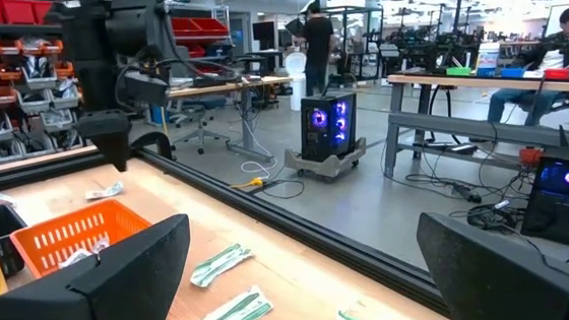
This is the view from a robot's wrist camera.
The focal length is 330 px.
Would the surface at (524, 282) be farther from the viewpoint than the surface at (400, 214)? Yes or no? No
Range to the surface at (35, 9)? 5.5 ft
I want to know how far the surface at (328, 214) is from the camera. 6.1 ft
Can you tell how far the surface at (218, 119) is from the camera? 13.0 ft
Estimate the distance from the camera to the surface at (406, 172). 8.0 ft
What's the straight distance from the surface at (35, 9) over to the surface at (218, 119)? 7.8 ft
